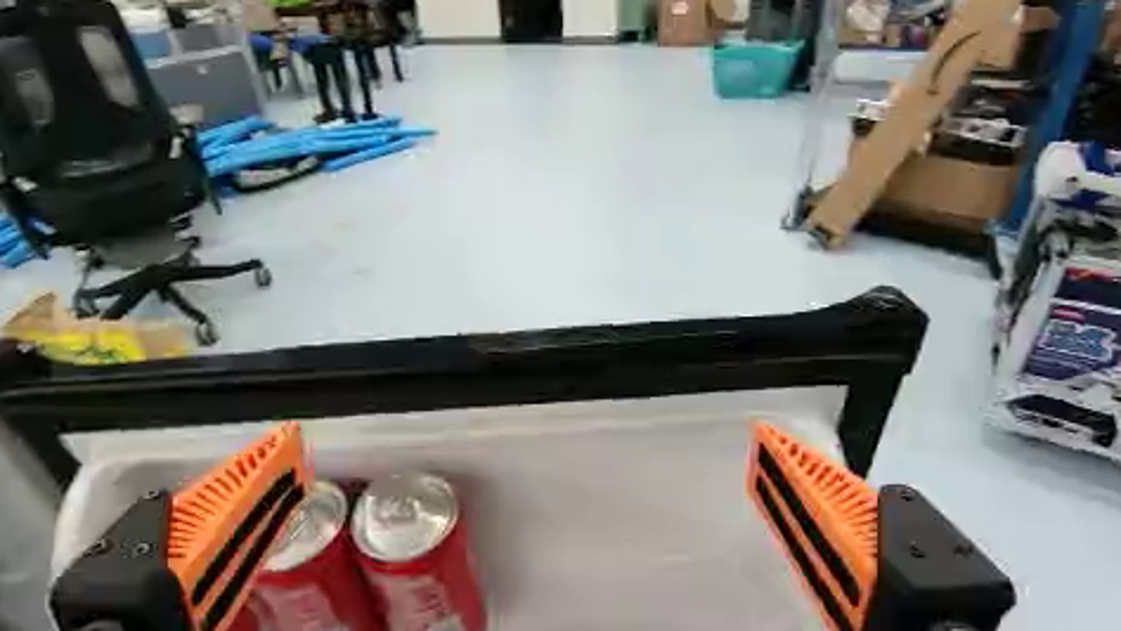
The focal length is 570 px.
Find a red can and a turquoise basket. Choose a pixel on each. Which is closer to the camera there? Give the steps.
Red can: pixel (407, 518), depth: about 27.9 cm
Turquoise basket: pixel (753, 69), depth: about 370.0 cm
Compare the depths: 27.9 < 370.0
Answer: red can
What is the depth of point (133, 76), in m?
1.595
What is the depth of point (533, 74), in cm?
511.8
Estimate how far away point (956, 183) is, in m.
1.800
